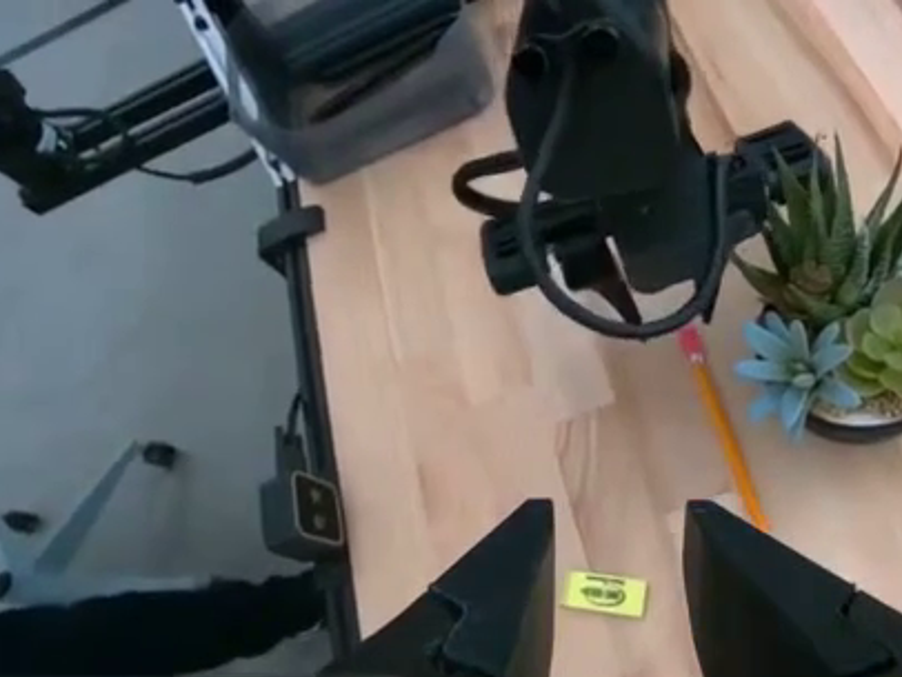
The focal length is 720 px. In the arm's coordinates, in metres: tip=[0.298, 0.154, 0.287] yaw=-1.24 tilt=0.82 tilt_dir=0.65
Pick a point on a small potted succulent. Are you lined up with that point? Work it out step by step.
Small potted succulent: at (863, 276)
Spot straight below the gripper: (763, 660)
Offset right in the image ≈ 0.069 m
Offset up in the image ≈ 0.164 m
Image right, in the arm's axes = (cos(yaw), sin(yaw)) = (cos(-1.24), sin(-1.24)) = (0.325, -0.946)
Image up, in the arm's axes = (-sin(yaw), cos(yaw)) = (0.946, 0.325)
Move = offset right × image right + offset up × image up = 0.069 × (0.325, -0.946) + 0.164 × (0.946, 0.325) = (0.178, -0.012) m
Goal = tip + move = (0.298, 0.154) + (0.178, -0.012) = (0.476, 0.142) m
Distance to move = √(0.178² + (-0.012)²) = 0.178 m
Lined up (within 0.02 m)? 0.178 ≥ 0.02, so no
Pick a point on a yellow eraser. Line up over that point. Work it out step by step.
Yellow eraser: at (612, 595)
Spot straight below the gripper: (763, 660)
Offset right in the image ≈ -0.078 m
Offset up in the image ≈ 0.035 m
Image right, in the arm's axes = (cos(yaw), sin(yaw)) = (cos(-1.24), sin(-1.24)) = (0.325, -0.946)
Image up, in the arm's axes = (-sin(yaw), cos(yaw)) = (0.946, 0.325)
Move = offset right × image right + offset up × image up = -0.078 × (0.325, -0.946) + 0.035 × (0.946, 0.325) = (0.008, 0.085) m
Goal = tip + move = (0.298, 0.154) + (0.008, 0.085) = (0.306, 0.239) m
Distance to move = √(0.008² + 0.085²) = 0.085 m
Lined up already (within 0.02 m)? 0.085 ≥ 0.02, so no
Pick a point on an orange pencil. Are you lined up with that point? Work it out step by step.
Orange pencil: at (738, 467)
Spot straight below the gripper: (763, 660)
Offset right in the image ≈ -0.002 m
Offset up in the image ≈ 0.104 m
Image right, in the arm's axes = (cos(yaw), sin(yaw)) = (cos(-1.24), sin(-1.24)) = (0.325, -0.946)
Image up, in the arm's axes = (-sin(yaw), cos(yaw)) = (0.946, 0.325)
Move = offset right × image right + offset up × image up = -0.002 × (0.325, -0.946) + 0.104 × (0.946, 0.325) = (0.098, 0.036) m
Goal = tip + move = (0.298, 0.154) + (0.098, 0.036) = (0.396, 0.190) m
Distance to move = √(0.098² + 0.036²) = 0.104 m
Lined up (within 0.02 m)? 0.104 ≥ 0.02, so no
